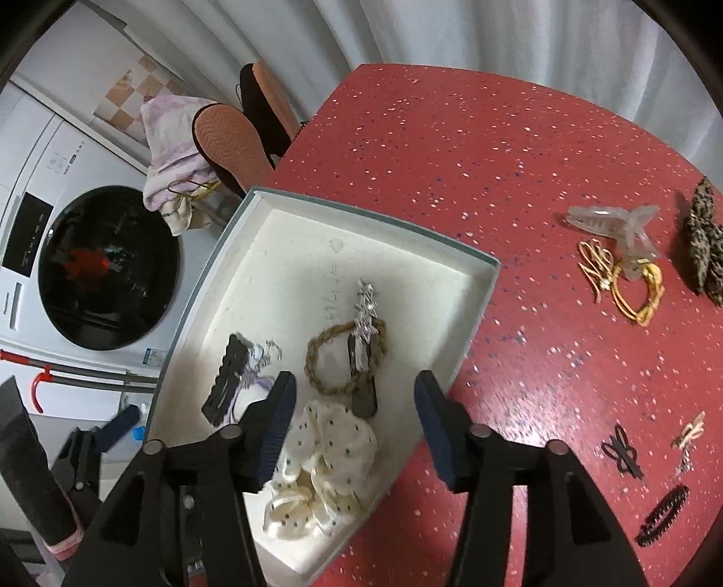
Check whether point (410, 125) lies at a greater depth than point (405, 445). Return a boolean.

True

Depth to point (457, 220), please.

7.2 inches

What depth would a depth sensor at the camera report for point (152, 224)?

24.0 inches

